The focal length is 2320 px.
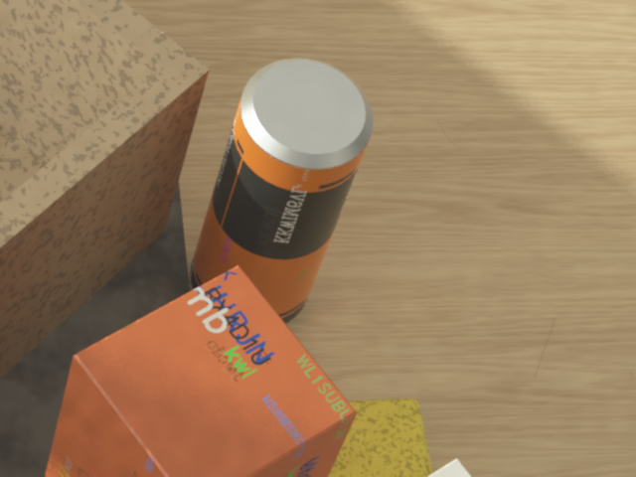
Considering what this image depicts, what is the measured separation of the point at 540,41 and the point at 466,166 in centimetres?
8.9

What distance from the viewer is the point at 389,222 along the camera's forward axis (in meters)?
1.053

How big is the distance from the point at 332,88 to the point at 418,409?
141 mm

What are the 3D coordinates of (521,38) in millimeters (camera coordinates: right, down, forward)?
(99, -97, 1128)

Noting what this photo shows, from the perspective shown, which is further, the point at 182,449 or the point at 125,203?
the point at 125,203

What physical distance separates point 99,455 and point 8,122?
0.874 feet

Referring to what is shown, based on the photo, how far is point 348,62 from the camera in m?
1.098

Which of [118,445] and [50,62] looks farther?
[50,62]

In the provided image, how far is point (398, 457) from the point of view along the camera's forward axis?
3.088 feet

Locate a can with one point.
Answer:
(284, 180)

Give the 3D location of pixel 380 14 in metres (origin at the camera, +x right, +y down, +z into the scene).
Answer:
(0.030, -0.108, 1.118)

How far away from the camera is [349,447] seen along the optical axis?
3.080ft

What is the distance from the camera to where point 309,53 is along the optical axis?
1096mm

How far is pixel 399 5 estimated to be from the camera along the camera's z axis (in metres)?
1.123

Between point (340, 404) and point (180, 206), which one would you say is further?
point (180, 206)

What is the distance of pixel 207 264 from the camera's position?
3.219ft

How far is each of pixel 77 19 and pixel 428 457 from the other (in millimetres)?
228

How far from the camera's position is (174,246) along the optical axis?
102.1 centimetres
